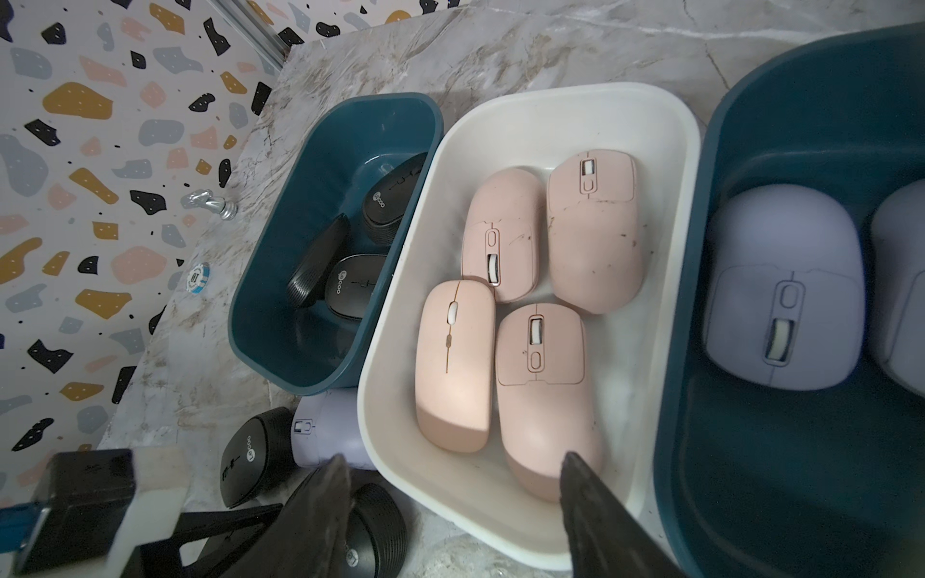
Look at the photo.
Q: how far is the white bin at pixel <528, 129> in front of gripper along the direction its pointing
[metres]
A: 0.202 metres
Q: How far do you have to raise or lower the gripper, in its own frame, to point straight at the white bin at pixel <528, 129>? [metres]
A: 0.079 metres up
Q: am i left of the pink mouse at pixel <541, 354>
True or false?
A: true
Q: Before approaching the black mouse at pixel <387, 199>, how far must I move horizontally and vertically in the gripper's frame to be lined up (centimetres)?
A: 6.4 centimetres left, 2.3 centimetres up
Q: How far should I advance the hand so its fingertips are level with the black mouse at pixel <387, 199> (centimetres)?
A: 23.5 centimetres
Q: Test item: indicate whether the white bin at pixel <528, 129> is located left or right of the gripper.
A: right
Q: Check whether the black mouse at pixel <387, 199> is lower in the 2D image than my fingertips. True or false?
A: false
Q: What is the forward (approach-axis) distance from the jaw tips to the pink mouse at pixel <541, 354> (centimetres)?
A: 9.5 centimetres
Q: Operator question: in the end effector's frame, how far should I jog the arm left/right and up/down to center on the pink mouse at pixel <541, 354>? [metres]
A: 0.050 metres right, 0.032 metres down
